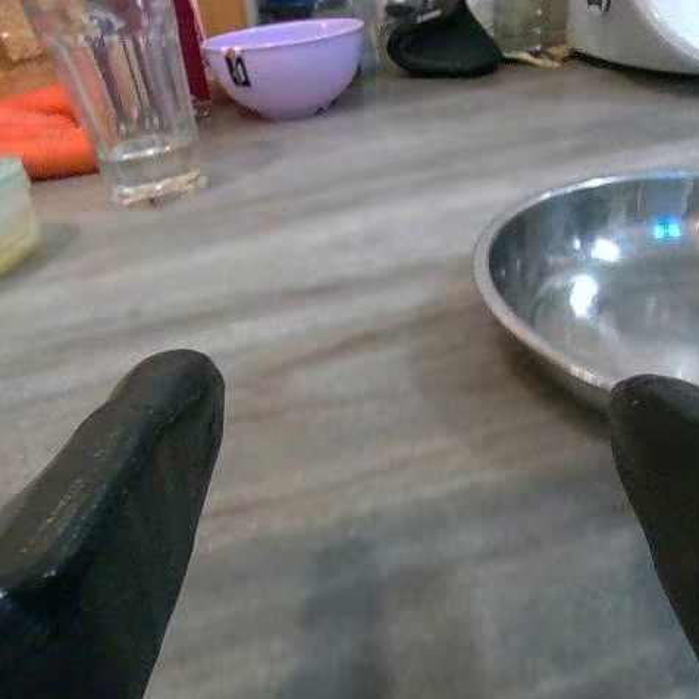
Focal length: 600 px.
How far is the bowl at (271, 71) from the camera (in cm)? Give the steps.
Real size ≈ 12.0 cm
Edges: (216, 77), (359, 64)
Size in pixels = √((359 − 216)² + (77 − 64)²) = 144 px
Distance = focal length × real size ÷ size in pixels = 600 × 12.0 ÷ 144 = 50.0 cm
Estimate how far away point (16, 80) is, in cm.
54.4
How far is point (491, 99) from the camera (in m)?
0.488
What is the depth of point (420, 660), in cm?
12.1
